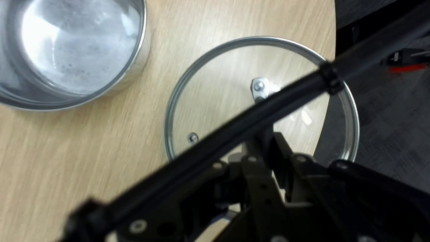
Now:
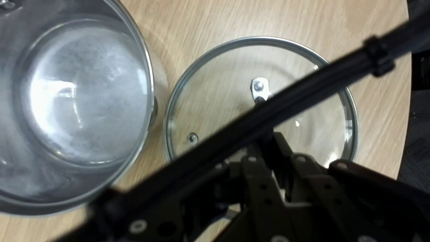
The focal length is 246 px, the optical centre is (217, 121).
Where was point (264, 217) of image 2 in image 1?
on the gripper
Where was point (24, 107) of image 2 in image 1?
[15, 46]
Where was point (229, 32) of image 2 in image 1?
out of view
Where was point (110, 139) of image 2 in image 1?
[98, 75]
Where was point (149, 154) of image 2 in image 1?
[134, 88]
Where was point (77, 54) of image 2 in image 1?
out of view
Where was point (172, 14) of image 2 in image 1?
out of view
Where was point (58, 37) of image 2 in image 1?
out of view
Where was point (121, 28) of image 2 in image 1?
out of view
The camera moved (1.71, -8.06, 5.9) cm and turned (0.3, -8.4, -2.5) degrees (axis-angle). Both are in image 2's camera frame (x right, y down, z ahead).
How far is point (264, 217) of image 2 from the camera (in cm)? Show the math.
Same point in image 1: it moves with the camera, so can't triangulate
Estimated depth ≈ 7.9 cm
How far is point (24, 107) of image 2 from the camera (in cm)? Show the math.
Same point in image 1: (15, 46)
Lens distortion: small
Corrected for the turn = (15, 46) rotated by (-0.3, 8.4, 2.5) degrees = (72, 48)
Disparity in y = 48 - 107 = -59 px
Pixels from centre = 48 - 121 = -73 px
Depth = (focal length * move down - pixels from centre * move ahead) / disparity = (246 * (-8.06) - (-73) * 5.9) / (-59) = (-1982.76 - (-430.7)) / (-59) = -1552.06 / (-59) = 26.3 cm
